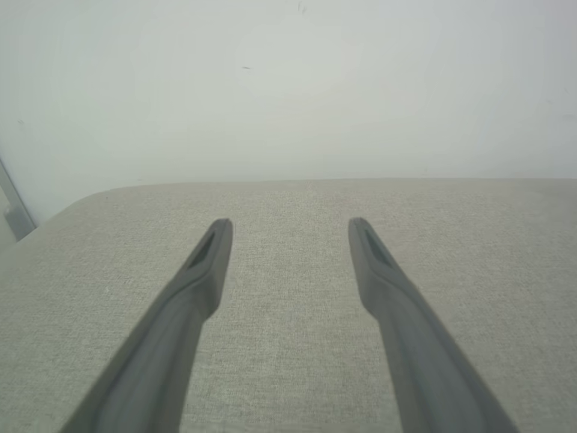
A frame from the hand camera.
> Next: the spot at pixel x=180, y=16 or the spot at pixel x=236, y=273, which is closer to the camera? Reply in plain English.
Should be the spot at pixel x=236, y=273.
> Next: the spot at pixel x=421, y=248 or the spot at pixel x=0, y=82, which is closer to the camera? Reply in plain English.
Should be the spot at pixel x=421, y=248.
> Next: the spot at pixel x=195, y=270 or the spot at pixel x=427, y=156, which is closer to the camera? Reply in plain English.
Should be the spot at pixel x=195, y=270.
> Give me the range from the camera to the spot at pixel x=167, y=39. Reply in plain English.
Maybe 54.6 cm.
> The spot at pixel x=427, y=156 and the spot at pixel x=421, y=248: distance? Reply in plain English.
About 39.3 cm apart.
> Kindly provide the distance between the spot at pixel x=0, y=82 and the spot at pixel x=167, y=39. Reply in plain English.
Just about 39.4 cm.
